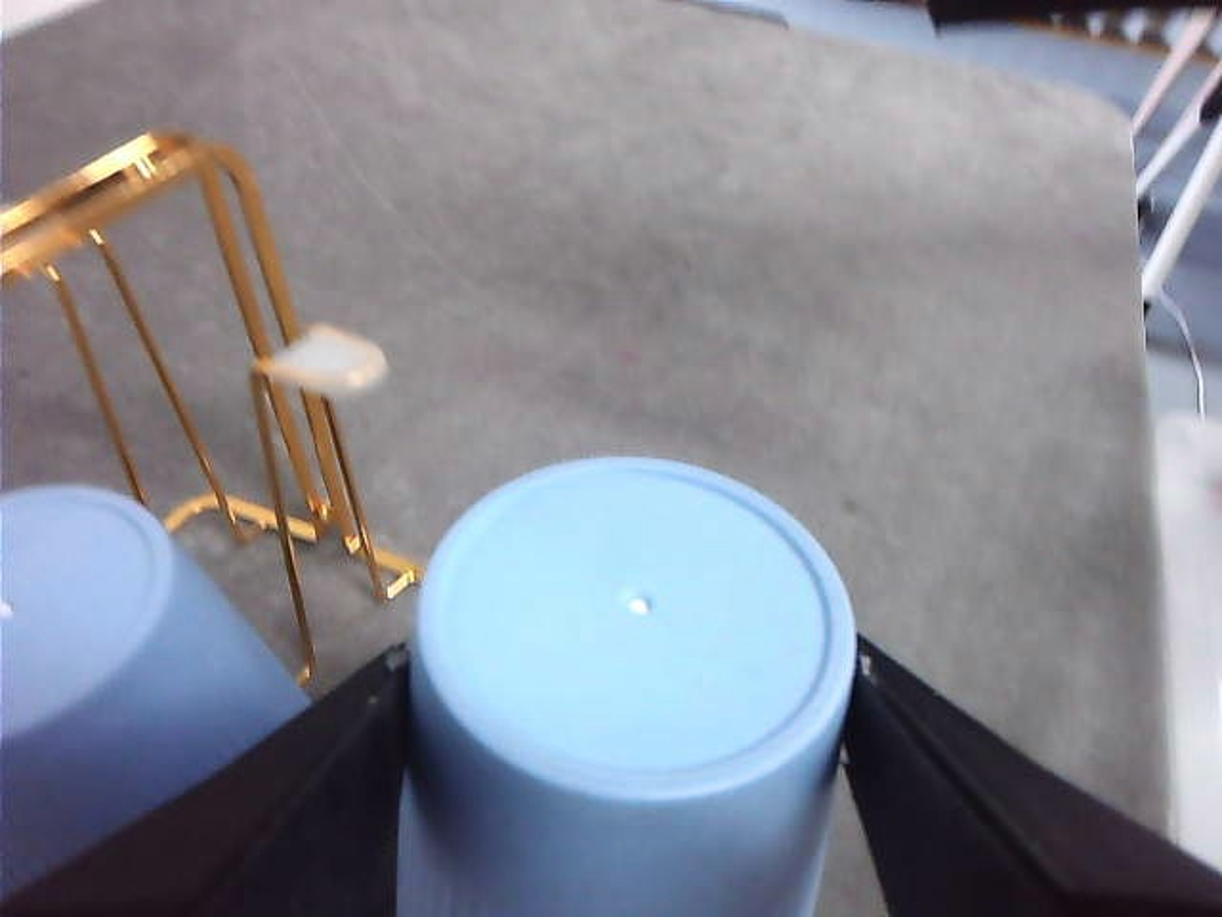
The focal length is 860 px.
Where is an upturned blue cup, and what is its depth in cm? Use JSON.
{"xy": [631, 669], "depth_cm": 10.2}
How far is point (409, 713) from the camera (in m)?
0.12
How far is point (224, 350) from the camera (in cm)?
41.2
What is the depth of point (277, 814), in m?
0.08
